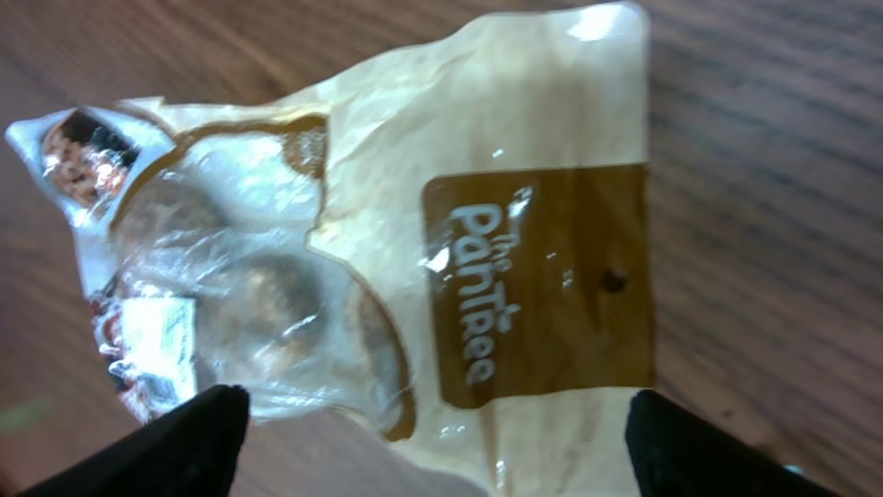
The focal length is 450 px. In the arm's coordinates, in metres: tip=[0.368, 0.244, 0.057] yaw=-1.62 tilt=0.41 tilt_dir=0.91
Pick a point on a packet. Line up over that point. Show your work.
Packet: at (295, 254)
Where the gripper would land: (486, 334)
Error right in the picture ≈ -0.066 m
Error up in the picture ≈ 0.020 m
Picture right, in the arm's axes = (cos(yaw), sin(yaw)) = (cos(-1.62), sin(-1.62)) = (-0.049, -0.999)
Picture up, in the arm's axes = (-sin(yaw), cos(yaw)) = (0.999, -0.049)
Move = error right × picture right + error up × picture up = -0.066 × (-0.049, -0.999) + 0.020 × (0.999, -0.049) = (0.023, 0.065) m
Target = tip + move = (0.368, 0.244) + (0.023, 0.065) = (0.391, 0.309) m
Distance to move = √(0.023² + 0.065²) = 0.069 m
Lined up before the move (within 0.02 m)? 0.069 ≥ 0.02, so no
